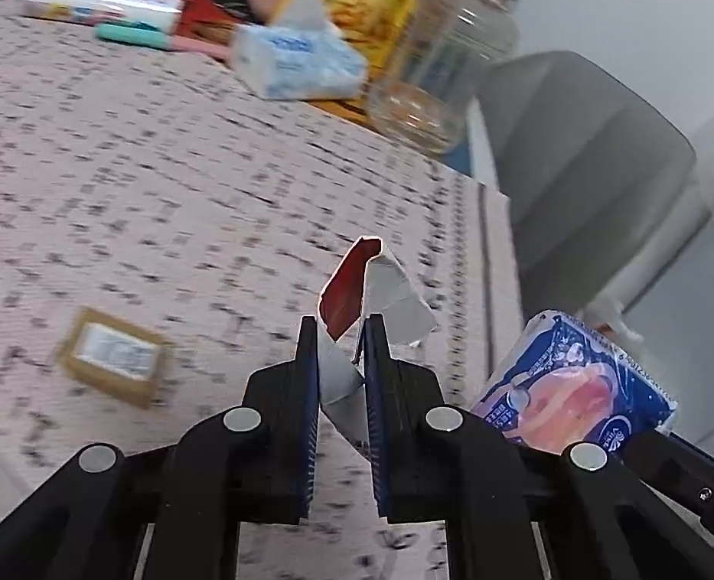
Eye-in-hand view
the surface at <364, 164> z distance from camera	0.441 m
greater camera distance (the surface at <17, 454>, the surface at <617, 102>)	The surface at <617, 102>
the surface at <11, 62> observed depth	0.323 m
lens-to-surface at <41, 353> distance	0.200 m
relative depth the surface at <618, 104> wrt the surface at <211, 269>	0.413 m
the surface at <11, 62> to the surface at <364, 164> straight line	0.374 m
